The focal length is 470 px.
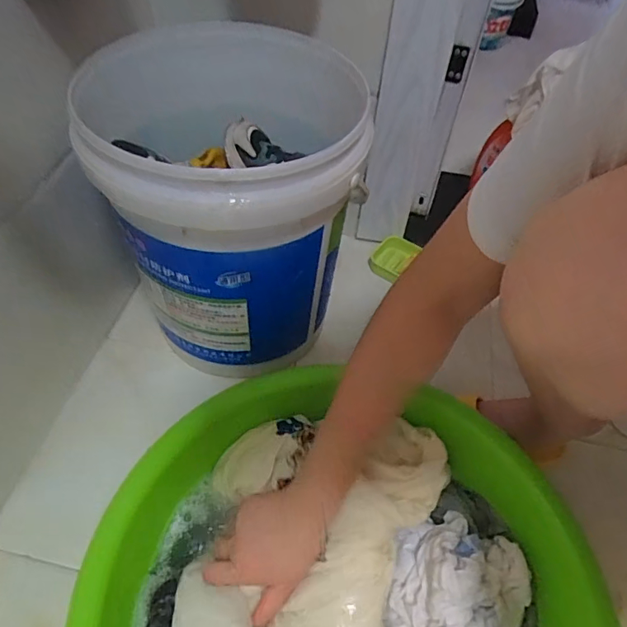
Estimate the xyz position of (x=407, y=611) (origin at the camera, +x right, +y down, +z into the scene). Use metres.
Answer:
(0.090, 0.283, 0.448)

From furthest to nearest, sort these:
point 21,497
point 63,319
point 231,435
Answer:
1. point 63,319
2. point 21,497
3. point 231,435

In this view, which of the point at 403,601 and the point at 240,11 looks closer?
the point at 403,601

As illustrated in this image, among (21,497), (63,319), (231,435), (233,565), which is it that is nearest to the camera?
(233,565)

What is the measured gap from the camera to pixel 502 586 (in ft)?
1.431

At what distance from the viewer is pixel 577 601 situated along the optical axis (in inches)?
16.66

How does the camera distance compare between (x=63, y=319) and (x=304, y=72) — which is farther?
(x=63, y=319)

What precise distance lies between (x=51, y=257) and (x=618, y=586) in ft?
2.622

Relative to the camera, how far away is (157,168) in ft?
1.288

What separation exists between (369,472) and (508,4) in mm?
1352

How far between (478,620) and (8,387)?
1.977ft

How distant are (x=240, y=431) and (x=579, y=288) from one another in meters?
0.390

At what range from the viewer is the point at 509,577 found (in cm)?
44.1

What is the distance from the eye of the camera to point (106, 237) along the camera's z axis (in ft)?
2.115

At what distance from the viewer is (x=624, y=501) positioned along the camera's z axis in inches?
22.72

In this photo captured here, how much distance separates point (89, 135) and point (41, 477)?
1.427 ft

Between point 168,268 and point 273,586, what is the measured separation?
334 millimetres

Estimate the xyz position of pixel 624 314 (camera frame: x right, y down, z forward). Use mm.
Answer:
(133, 1, 201)

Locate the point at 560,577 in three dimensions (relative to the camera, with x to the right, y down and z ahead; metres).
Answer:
(0.230, 0.246, 0.438)

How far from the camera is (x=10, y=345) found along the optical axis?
60.9 cm

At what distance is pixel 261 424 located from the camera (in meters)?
0.524

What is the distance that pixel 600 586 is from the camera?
1.377 feet
